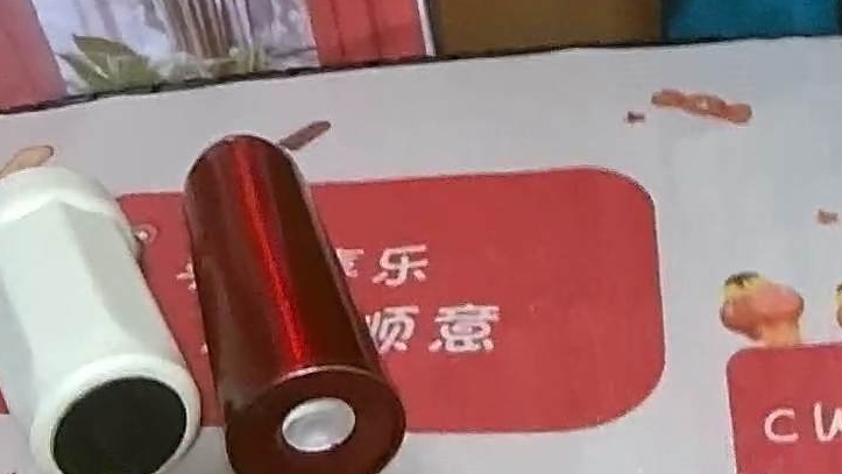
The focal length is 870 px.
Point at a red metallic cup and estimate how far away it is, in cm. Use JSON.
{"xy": [311, 404], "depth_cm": 28.6}
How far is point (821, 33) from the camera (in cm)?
54.1
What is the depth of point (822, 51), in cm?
51.7
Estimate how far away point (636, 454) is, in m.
0.302
